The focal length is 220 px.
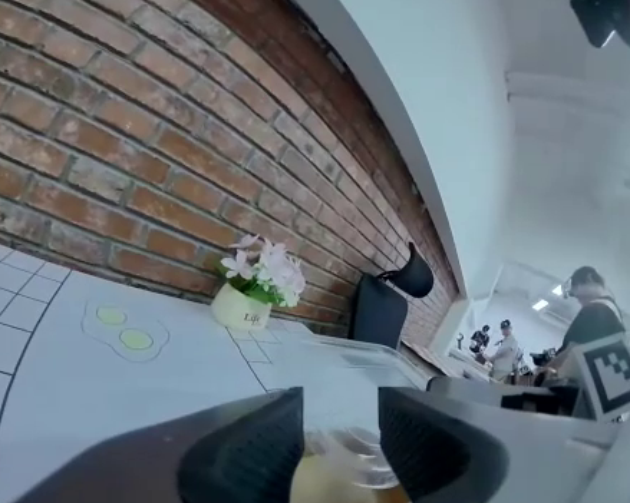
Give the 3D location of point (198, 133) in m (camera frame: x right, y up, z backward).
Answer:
(-0.227, 0.234, -0.386)

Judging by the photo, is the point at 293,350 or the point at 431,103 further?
the point at 431,103

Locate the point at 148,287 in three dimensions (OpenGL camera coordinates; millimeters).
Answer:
(-351, -65, -397)

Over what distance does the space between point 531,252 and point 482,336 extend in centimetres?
347.5

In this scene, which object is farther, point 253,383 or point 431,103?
point 431,103

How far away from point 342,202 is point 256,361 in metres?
0.52

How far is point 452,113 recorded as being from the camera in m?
0.69

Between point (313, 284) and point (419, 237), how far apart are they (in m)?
0.72

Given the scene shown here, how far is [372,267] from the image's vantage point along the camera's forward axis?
0.89 metres

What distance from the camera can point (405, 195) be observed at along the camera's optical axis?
890 mm

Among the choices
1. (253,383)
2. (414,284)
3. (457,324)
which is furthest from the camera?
(457,324)

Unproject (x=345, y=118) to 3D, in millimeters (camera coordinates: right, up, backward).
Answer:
(80, 385, -582)

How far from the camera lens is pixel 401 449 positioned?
65 millimetres

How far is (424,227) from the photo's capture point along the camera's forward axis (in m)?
1.10

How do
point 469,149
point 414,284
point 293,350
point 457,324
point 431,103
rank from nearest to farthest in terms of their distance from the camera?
1. point 293,350
2. point 431,103
3. point 414,284
4. point 469,149
5. point 457,324

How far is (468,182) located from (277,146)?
103.3 centimetres

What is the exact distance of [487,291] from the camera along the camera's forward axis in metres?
2.23

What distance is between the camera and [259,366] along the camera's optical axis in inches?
13.11

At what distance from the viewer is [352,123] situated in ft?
1.98

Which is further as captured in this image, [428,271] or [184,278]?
[428,271]

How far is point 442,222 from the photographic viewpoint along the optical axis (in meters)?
1.00

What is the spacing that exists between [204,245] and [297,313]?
14.57 inches

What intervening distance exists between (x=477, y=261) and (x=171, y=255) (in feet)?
7.66
